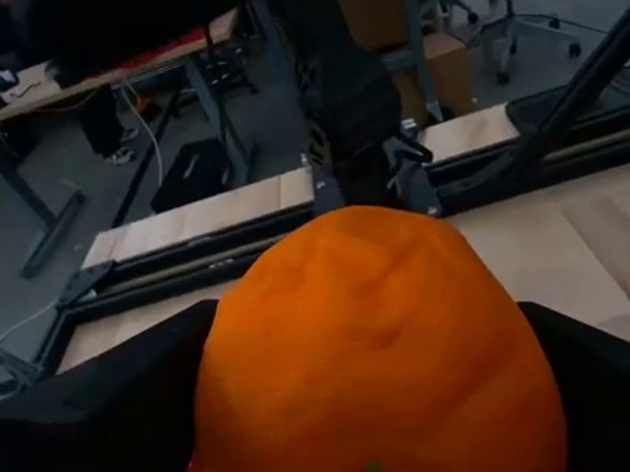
[request] How far is the point at <416, 155> located from the point at <315, 187>?
[A] 124 mm
[B] 187 mm
[reply] [A]
[request] Depth reading at the point at <416, 155>?
[A] 721 mm
[B] 220 mm
[C] 485 mm
[D] 327 mm
[reply] [C]
[request] What depth would a depth sensor at the camera report for the point at <102, 343>?
[A] 498 mm
[B] 1049 mm
[reply] [A]
[request] What's the as-the-crow-flies distance from the point at <607, 297> to the point at <231, 174>?
[A] 1213 mm
[B] 2177 mm
[C] 3907 mm
[D] 7012 mm
[reply] [B]
[request] Which is farther from the spot the photo was taken from, the point at <315, 187> or the point at <231, 174>?
[A] the point at <231, 174>
[B] the point at <315, 187>
[reply] [A]
[request] Can you measure the point at <582, 248> to the point at <80, 230>?
[A] 10594 mm
[B] 2906 mm
[C] 5549 mm
[D] 1522 mm
[reply] [B]
[request] Next: the point at <607, 297> or the point at <80, 230>, which is closer to the camera?
[A] the point at <607, 297>
[B] the point at <80, 230>
[reply] [A]
